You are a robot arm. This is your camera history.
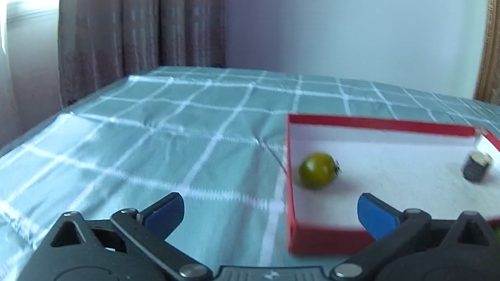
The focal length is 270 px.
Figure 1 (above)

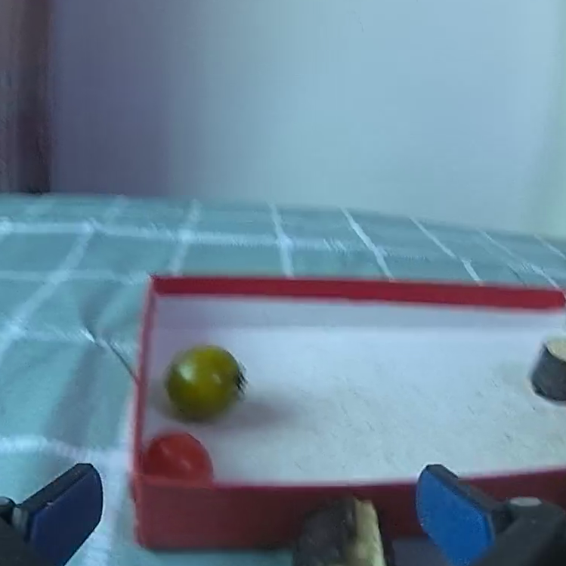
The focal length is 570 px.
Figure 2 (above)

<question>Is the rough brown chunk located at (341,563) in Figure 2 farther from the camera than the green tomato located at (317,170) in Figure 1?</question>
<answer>No</answer>
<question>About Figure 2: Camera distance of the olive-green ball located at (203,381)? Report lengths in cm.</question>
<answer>24.5</answer>
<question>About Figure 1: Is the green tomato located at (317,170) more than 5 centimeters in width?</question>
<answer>No</answer>
